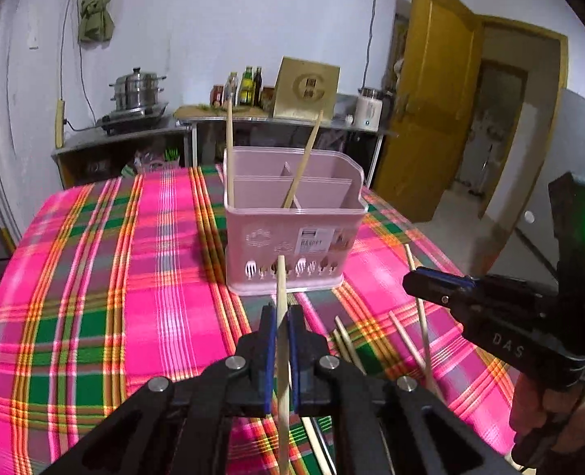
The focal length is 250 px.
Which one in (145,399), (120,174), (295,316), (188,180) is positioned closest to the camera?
(145,399)

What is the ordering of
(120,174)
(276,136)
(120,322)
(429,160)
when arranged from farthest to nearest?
1. (429,160)
2. (276,136)
3. (120,174)
4. (120,322)

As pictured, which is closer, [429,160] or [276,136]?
[276,136]

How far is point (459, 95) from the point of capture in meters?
1.326

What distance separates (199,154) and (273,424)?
1.331 m

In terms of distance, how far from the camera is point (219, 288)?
0.918 ft

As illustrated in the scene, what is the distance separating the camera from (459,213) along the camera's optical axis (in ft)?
7.967

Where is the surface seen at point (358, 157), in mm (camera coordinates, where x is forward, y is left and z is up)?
(1612, -449, 543)

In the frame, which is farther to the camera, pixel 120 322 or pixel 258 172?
pixel 258 172

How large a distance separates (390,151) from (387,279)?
4.379 ft

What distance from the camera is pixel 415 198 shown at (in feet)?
5.886

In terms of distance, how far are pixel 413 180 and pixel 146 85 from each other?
178.1 cm

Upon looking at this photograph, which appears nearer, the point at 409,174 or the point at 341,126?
the point at 341,126

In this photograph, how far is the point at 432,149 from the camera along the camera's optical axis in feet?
5.099

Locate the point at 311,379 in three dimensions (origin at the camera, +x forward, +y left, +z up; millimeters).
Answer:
(70, -6, -44)

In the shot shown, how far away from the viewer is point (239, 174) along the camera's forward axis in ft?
0.926

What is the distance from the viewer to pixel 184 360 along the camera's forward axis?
0.200 meters

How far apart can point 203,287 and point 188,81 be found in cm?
142.1

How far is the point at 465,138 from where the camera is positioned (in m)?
2.496

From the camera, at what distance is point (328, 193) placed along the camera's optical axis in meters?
0.280

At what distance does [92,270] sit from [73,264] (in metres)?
0.045

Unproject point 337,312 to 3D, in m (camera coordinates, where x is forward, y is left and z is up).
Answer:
(0.276, -0.052, -0.086)

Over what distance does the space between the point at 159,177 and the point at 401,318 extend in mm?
531
